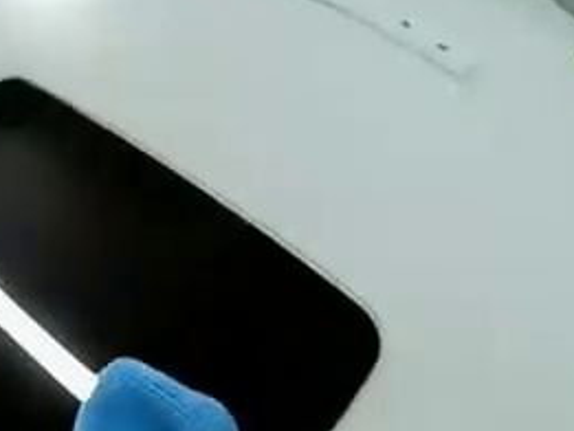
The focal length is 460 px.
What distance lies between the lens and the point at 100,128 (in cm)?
19.7

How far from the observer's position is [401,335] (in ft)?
0.576

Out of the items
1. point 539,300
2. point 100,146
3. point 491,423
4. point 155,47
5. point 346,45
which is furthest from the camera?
point 346,45

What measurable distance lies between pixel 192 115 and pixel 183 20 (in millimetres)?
101

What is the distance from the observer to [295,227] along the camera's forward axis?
0.194 meters

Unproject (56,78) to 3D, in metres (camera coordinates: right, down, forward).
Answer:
(-0.117, -0.081, 0.224)

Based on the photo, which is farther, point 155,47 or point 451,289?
point 155,47

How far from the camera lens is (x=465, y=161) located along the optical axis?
25.9 centimetres

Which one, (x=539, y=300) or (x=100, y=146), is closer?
(x=100, y=146)

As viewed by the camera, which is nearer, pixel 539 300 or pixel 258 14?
pixel 539 300

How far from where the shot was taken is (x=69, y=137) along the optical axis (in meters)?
0.191

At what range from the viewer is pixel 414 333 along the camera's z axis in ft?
0.584

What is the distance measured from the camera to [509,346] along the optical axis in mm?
189

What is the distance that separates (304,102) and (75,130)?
0.391 feet

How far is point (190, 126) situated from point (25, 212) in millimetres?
88

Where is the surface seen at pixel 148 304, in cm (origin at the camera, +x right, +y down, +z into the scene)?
(-4.7, 3.0, 15.1)

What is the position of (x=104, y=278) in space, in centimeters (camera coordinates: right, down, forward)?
(-6.3, 2.1, 15.3)

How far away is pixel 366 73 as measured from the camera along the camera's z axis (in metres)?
0.287

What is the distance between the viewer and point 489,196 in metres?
0.247

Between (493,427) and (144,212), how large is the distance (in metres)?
0.165

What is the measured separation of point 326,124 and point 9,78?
0.168m

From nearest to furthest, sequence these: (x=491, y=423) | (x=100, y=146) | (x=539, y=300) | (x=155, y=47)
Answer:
(x=491, y=423) < (x=100, y=146) < (x=539, y=300) < (x=155, y=47)

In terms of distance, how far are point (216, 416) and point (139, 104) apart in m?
0.163
